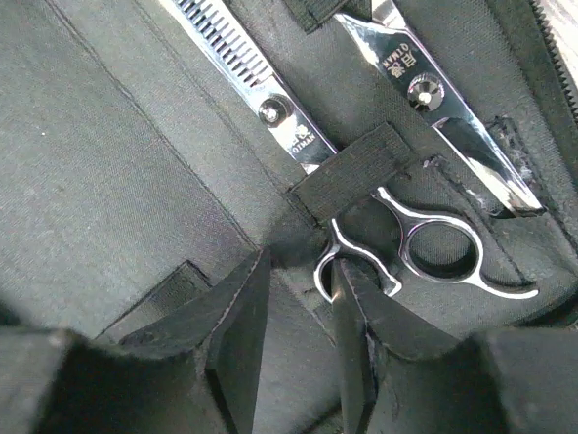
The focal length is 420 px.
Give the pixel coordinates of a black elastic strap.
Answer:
[352, 171]

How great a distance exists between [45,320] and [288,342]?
3.59 inches

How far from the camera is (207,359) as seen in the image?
0.07 meters

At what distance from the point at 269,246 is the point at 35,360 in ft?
0.38

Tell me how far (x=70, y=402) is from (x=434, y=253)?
0.12 m

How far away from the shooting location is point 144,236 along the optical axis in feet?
0.49

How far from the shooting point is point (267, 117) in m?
0.13

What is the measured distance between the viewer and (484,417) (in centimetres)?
3.3

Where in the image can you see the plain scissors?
(431, 104)

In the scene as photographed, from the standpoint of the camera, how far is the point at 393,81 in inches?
4.67

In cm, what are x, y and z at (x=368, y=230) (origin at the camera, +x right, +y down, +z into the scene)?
(2.6, 0.4, 13.8)

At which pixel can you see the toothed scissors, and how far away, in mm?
(280, 113), 128 mm

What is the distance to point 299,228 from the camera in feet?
0.47

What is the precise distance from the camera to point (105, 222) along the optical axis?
0.488ft

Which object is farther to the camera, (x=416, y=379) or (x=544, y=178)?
(x=544, y=178)

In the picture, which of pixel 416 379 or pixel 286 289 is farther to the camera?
pixel 286 289

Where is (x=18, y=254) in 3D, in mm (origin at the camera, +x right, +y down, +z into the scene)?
(-96, 13, 152)

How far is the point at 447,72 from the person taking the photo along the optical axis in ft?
0.39

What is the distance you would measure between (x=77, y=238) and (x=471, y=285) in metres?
0.14

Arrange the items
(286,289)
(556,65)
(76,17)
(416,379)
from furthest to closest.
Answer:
(286,289) → (76,17) → (556,65) → (416,379)
